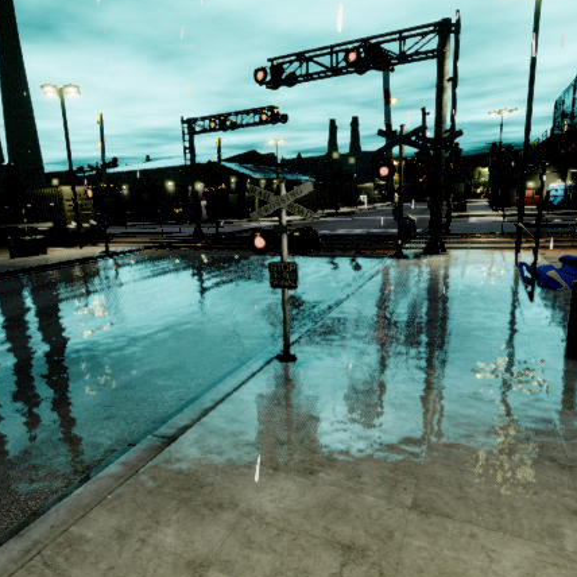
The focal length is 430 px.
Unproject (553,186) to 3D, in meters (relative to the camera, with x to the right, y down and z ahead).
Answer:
(32.82, -12.70, 58.13)

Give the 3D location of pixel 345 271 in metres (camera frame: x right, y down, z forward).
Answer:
(2.11, -0.63, 16.89)

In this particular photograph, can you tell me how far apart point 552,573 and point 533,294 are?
333 inches

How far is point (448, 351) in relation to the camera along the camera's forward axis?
7.46 metres

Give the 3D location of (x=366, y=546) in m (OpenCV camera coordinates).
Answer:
(0.57, 1.96, 3.33)

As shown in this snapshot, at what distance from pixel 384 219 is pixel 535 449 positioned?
1854 inches

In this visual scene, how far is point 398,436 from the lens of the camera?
487cm

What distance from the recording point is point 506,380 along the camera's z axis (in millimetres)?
6289

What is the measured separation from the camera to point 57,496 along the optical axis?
4074mm

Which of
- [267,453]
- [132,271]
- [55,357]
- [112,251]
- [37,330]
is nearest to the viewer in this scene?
[267,453]

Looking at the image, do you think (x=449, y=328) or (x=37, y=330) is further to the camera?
(x=37, y=330)

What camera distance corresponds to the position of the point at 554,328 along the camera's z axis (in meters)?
8.58

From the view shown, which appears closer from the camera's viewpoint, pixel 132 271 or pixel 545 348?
pixel 545 348

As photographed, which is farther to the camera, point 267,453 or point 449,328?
point 449,328

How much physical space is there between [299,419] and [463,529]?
2101 millimetres

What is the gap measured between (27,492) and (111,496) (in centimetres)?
119

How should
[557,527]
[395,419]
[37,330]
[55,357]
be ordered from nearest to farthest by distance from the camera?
1. [557,527]
2. [395,419]
3. [55,357]
4. [37,330]

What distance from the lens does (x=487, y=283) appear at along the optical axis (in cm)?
1267

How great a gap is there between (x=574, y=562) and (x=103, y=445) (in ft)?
15.4

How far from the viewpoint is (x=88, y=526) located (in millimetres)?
3446

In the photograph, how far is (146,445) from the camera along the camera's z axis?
4.60m

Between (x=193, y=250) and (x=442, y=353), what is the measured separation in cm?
1967

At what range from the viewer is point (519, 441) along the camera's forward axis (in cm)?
479
